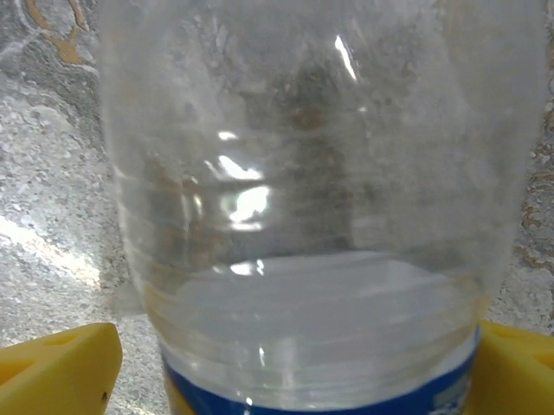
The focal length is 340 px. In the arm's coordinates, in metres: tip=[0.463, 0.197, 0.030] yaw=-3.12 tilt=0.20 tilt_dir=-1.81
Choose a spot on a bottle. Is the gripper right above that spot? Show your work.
Bottle: at (312, 217)
Spot straight below the gripper: (281, 335)
Gap right in the image ≈ 0.010 m
Gap up in the image ≈ 0.031 m
Image right, in the arm's axes = (cos(yaw), sin(yaw)) = (cos(-3.12), sin(-3.12)) = (-1.000, -0.022)
Image up, in the arm's axes = (-sin(yaw), cos(yaw)) = (0.022, -1.000)
Move = gap right · image right + gap up · image up = 0.010 · (-1.000, -0.022) + 0.031 · (0.022, -1.000) = (-0.009, -0.031) m
Goal = tip + move = (0.463, 0.197) + (-0.009, -0.031) = (0.454, 0.166) m
Length of the move = √((-0.009)² + (-0.031)²) = 0.032 m
Lined up (within 0.02 m)? 0.032 ≥ 0.02, so no
